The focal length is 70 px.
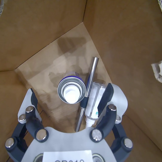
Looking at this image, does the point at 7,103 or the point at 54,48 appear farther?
the point at 54,48

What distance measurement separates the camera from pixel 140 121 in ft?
0.551

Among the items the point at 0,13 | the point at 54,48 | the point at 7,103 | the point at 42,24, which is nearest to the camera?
the point at 0,13

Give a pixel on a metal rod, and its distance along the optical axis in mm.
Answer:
(91, 72), 193 mm

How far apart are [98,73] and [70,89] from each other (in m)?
0.126

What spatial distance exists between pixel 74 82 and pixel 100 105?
4.7 centimetres

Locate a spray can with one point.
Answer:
(71, 90)

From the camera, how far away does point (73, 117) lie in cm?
23.2

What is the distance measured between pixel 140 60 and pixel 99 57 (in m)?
0.115

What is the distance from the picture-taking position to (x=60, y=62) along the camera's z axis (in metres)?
0.192

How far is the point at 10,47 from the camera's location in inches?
4.01

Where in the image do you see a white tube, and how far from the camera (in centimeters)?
(94, 95), 18.4 centimeters

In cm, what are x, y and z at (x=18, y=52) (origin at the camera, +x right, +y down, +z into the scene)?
(-12.0, -5.4, 12.6)

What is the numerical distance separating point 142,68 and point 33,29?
0.515 feet

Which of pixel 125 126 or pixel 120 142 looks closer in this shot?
pixel 120 142

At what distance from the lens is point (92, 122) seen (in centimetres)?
20.3

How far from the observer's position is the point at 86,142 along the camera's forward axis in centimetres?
5.6

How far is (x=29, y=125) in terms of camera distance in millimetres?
63

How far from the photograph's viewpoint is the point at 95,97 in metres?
0.183

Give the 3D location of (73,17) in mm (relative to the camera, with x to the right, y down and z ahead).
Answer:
(-14, -118, 132)
